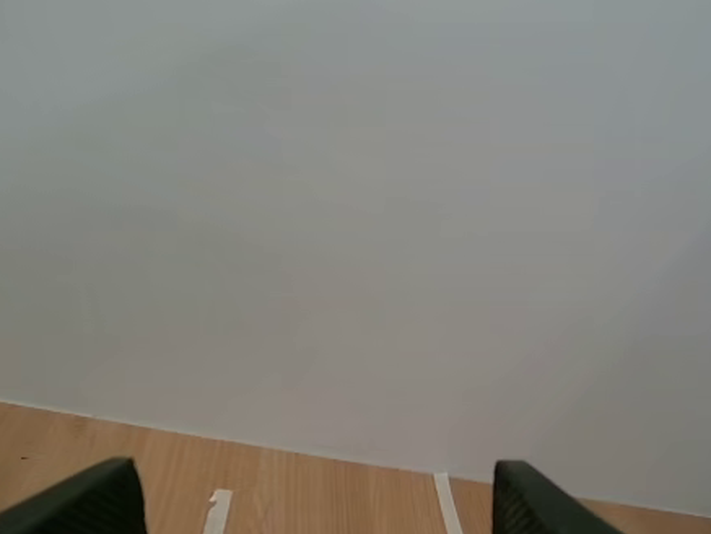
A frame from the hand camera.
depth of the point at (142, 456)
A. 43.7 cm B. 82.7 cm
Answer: A. 43.7 cm
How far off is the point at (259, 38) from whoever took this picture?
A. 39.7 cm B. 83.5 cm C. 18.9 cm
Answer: A. 39.7 cm
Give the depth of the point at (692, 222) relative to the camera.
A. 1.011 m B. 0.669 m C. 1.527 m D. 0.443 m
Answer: D. 0.443 m
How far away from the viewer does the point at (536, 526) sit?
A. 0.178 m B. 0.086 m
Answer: B. 0.086 m
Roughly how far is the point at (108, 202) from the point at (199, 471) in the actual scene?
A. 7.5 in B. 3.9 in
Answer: A. 7.5 in
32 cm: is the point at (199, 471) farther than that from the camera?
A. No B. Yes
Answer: B. Yes
